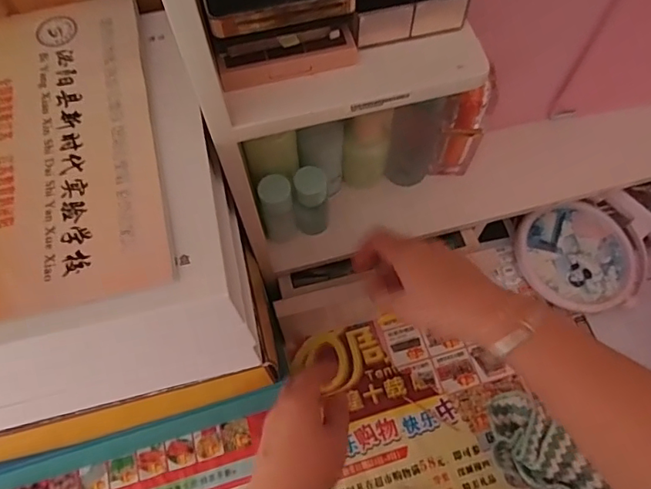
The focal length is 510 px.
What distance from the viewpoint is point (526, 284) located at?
20.60 inches

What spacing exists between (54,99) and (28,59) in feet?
0.113

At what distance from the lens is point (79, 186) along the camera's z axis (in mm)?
261

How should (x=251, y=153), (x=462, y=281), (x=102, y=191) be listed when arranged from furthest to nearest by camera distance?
(x=251, y=153) > (x=462, y=281) > (x=102, y=191)

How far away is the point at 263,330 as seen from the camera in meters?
0.382

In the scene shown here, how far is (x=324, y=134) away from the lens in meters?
0.426

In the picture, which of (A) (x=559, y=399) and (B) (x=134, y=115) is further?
(A) (x=559, y=399)

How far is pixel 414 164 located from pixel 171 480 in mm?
372

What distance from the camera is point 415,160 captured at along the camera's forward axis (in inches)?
18.74

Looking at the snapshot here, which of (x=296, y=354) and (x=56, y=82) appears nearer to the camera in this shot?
(x=56, y=82)

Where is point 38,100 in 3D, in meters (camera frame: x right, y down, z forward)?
(-0.161, -0.080, 0.283)

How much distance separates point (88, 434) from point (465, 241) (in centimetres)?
38.3

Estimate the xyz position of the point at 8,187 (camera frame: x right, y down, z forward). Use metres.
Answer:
(-0.164, -0.029, 0.263)

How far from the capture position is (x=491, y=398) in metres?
0.497

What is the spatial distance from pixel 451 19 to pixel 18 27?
256mm

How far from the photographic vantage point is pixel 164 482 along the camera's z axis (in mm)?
473

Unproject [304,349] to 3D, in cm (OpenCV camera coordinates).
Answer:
(-2.1, 10.7, 51.8)

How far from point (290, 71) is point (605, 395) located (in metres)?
0.255

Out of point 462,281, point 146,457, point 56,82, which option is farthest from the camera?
point 146,457

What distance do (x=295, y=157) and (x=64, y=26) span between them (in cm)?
19.3

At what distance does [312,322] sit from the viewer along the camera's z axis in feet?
1.740

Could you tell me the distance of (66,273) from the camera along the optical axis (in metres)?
0.239

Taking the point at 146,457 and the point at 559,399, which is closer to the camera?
the point at 559,399
